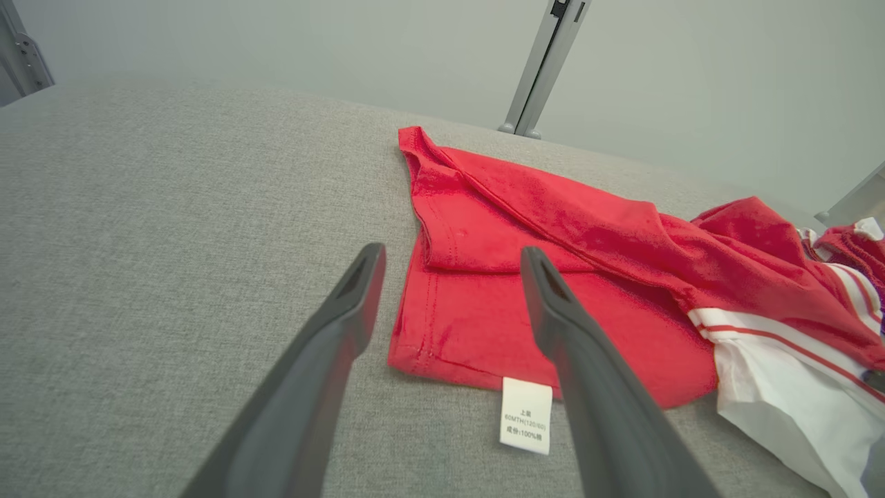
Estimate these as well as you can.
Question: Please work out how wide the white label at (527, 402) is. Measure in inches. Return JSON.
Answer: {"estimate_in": 1.0}

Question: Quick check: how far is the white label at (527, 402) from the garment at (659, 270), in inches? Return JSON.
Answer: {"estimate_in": 5.4}

